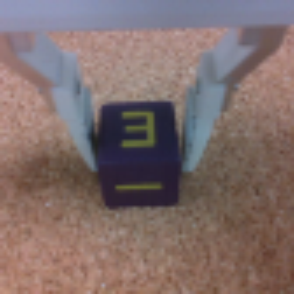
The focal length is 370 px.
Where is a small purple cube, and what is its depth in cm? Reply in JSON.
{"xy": [138, 159], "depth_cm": 14.9}
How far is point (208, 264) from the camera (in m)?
0.156
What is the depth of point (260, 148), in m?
0.196
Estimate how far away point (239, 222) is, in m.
0.168
